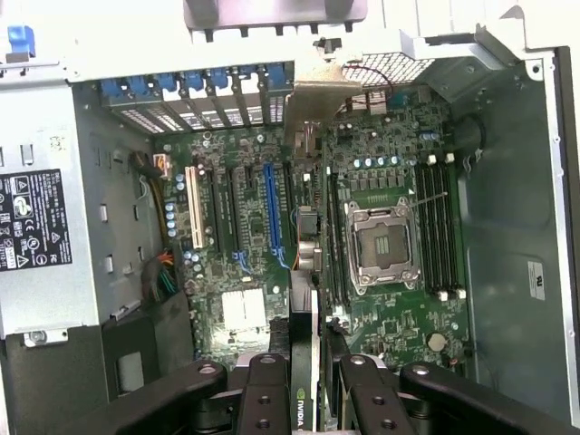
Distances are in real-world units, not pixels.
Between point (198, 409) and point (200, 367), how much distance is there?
11mm

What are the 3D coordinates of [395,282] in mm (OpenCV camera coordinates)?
(117, 67, 392)

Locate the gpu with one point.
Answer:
(308, 363)

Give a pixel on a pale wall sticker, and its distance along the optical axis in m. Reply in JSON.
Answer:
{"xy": [534, 282], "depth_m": 0.282}

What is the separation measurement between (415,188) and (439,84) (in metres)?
0.112

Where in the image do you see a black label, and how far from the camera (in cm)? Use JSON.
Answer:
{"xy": [31, 217], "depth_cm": 23.7}

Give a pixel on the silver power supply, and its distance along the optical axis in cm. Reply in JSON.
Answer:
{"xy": [63, 126], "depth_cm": 23.7}

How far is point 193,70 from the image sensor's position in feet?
0.776

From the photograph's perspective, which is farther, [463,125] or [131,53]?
[463,125]

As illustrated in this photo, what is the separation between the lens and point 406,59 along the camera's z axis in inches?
11.42

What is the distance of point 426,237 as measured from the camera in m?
0.394

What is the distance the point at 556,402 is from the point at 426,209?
0.665 ft

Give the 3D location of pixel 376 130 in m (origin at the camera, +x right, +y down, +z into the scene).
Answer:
(0.096, -0.100, 0.390)

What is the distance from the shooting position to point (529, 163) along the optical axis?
27.2 cm

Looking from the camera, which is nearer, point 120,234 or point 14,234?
point 14,234

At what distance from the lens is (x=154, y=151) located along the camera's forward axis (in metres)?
0.384

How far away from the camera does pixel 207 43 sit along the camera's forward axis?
234mm

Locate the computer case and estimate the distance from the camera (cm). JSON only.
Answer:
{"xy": [508, 181], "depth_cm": 30.4}

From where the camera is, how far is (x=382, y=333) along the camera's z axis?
1.298 ft

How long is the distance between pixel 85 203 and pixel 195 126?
154mm

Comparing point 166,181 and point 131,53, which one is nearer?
point 131,53

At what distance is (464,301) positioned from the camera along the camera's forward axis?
0.398 m
